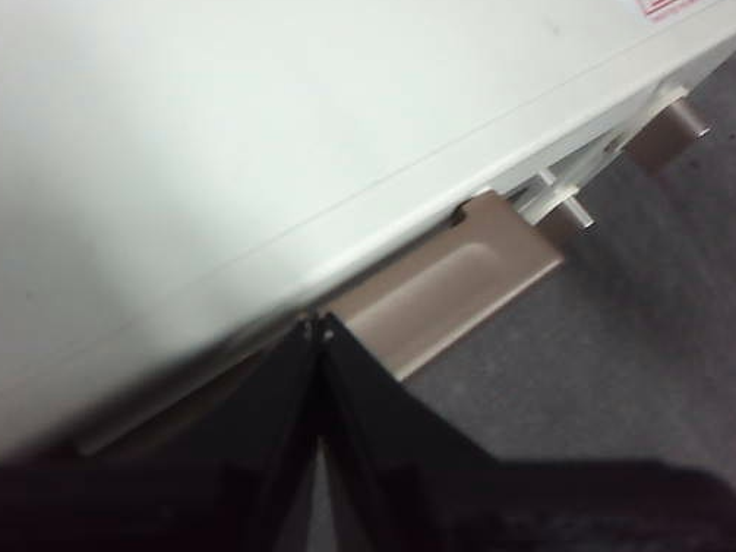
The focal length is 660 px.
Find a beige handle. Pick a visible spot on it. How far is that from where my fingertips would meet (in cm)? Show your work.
Where the fingertips would meet: pixel (323, 361), depth ≈ 12.3 cm
Beige handle: pixel (461, 289), depth ≈ 16.3 cm
Forward = object depth − fingertip depth = 16.3 − 12.3 = 4.0 cm
Right of the fingertips ≈ 3.4 cm
Down from the fingertips ≈ -0.8 cm
Distance = √(forward² + right² + down²) = √(4.0² + 3.4² + (-0.8)²) = 5.3 cm
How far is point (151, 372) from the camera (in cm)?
13.0
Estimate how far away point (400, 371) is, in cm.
14.8
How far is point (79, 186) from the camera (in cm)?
14.5
